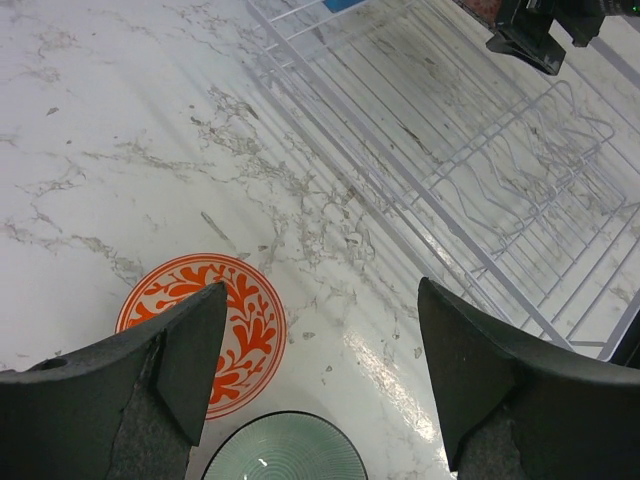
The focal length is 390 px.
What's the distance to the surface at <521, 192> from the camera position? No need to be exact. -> Roughly 46cm
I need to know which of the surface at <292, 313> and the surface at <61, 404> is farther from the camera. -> The surface at <292, 313>
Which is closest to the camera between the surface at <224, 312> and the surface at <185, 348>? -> The surface at <185, 348>
